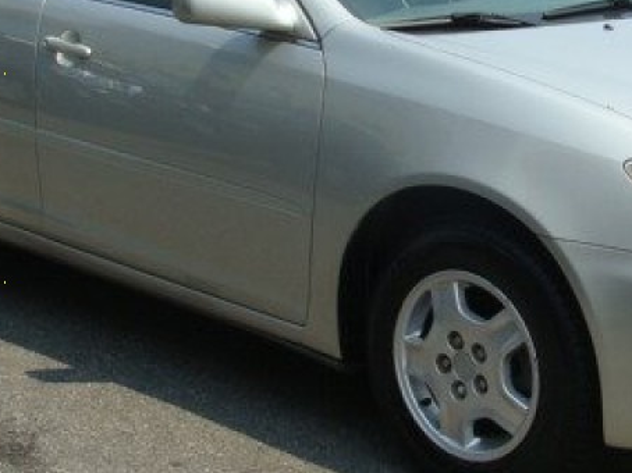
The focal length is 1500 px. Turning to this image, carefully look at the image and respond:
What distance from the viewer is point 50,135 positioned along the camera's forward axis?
4733 millimetres

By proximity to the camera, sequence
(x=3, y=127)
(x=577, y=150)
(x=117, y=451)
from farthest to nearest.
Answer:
(x=3, y=127) > (x=117, y=451) > (x=577, y=150)

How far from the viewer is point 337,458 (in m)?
4.08

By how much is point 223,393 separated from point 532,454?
126 centimetres

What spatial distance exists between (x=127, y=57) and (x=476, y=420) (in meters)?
1.54

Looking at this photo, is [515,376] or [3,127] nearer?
[515,376]

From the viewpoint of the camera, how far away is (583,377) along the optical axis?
3453mm

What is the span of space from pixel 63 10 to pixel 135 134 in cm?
56

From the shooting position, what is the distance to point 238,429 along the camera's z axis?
4.28m

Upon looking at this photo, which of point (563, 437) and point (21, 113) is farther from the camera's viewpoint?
point (21, 113)

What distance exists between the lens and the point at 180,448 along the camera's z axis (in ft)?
13.6

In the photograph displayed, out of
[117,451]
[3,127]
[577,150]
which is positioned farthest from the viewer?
[3,127]

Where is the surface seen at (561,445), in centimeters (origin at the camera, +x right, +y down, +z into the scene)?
(57, 49, 353)

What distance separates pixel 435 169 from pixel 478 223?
17 cm

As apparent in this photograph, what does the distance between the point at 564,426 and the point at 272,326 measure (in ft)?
3.32

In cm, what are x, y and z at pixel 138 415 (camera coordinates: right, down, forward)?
(-50, 51, 439)

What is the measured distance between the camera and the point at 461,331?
3.70 meters

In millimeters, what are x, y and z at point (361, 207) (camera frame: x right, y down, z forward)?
(115, -73, 3830)

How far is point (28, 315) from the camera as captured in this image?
17.4 ft

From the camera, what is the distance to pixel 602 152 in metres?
3.39

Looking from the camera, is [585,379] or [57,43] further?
[57,43]

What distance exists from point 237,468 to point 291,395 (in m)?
0.55

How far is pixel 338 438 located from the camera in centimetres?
420
